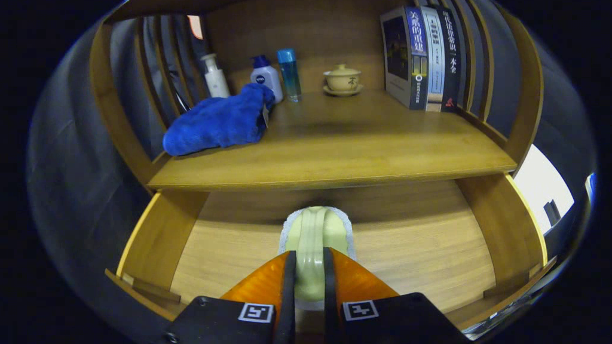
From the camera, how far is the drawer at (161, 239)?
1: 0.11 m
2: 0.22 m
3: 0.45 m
2
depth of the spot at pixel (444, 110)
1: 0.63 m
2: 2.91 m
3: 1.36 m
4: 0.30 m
4
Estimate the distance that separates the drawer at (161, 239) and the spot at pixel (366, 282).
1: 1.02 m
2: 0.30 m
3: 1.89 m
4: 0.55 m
2
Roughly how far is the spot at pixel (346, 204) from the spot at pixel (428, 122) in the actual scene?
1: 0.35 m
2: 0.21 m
2
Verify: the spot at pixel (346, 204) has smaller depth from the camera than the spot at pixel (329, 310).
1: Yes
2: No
2
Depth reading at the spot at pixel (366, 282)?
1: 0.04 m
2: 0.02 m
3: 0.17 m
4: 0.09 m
4
